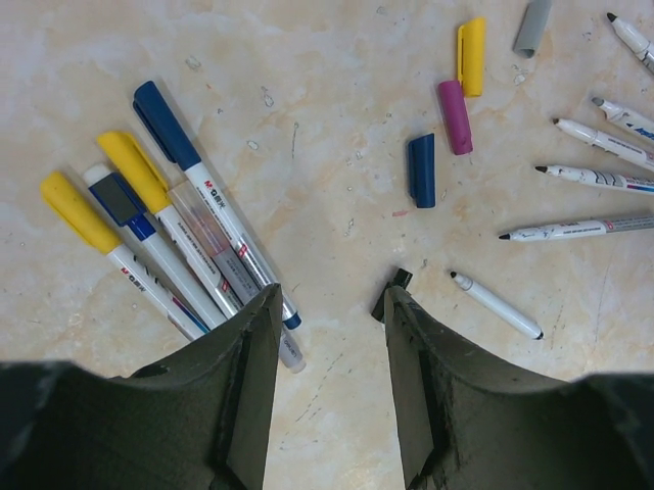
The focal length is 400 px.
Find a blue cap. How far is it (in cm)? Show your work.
Pixel: (148, 104)
Opposite edges: (139, 87), (188, 167)
Size in the image = sqrt((188 - 139)**2 + (167 - 87)**2) = 94 px
True size ~ 4.1 cm
Depth = focal length * true size / size in the image = 400 * 4.1 / 94 = 17.4 cm
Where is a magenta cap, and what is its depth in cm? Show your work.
Pixel: (451, 94)
Opposite edges: (447, 81), (464, 153)
Size in the image = sqrt((464 - 447)**2 + (153 - 81)**2) = 74 px
True size ~ 4.1 cm
Depth = focal length * true size / size in the image = 400 * 4.1 / 74 = 22.2 cm
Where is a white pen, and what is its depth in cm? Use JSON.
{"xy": [525, 326], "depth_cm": 26.3}
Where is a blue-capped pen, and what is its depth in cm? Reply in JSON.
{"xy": [107, 184], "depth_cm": 18.1}
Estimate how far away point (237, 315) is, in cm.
11.3
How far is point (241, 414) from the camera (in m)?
0.087
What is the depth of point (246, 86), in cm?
20.1
